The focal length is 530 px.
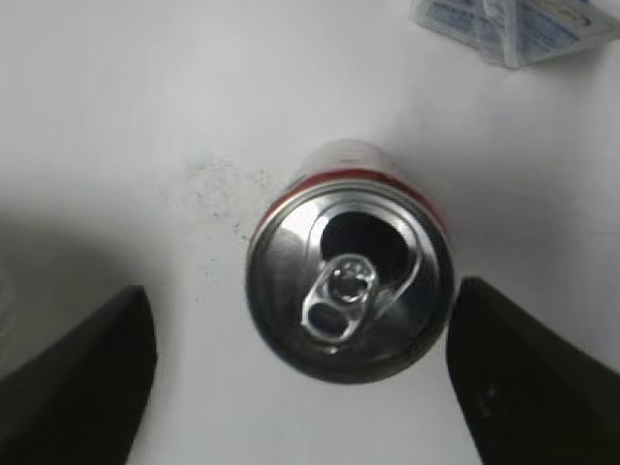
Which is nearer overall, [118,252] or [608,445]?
[608,445]

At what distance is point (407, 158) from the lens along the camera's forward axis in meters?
0.270

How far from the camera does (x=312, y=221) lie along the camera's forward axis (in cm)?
13.5

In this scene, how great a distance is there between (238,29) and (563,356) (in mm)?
225

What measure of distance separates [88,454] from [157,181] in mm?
205

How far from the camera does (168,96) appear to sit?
0.883 ft

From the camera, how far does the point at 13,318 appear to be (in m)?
0.298

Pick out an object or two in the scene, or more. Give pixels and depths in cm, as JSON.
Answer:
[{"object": "carton", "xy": [521, 12], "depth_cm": 18.1}, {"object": "cola", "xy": [351, 287], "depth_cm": 13.6}]

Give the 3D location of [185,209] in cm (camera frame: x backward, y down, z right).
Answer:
(-28.1, -1.2, -6.6)

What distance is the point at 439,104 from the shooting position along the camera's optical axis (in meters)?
0.263

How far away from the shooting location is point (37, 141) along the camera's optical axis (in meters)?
0.277

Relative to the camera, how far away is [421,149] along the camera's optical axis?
26.8 cm

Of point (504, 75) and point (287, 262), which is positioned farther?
point (504, 75)

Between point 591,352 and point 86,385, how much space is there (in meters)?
0.276

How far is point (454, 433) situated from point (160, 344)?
17.1 centimetres

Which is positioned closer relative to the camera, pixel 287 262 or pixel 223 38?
pixel 287 262

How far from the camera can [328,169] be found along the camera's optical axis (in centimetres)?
14.0

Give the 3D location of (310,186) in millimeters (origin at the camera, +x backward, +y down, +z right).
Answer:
(-135, -12, 0)
